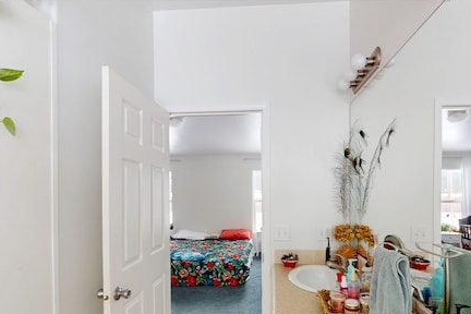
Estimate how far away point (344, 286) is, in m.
1.212
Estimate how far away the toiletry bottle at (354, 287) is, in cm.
116.5
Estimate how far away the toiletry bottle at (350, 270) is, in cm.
129.3
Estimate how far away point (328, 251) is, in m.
1.771
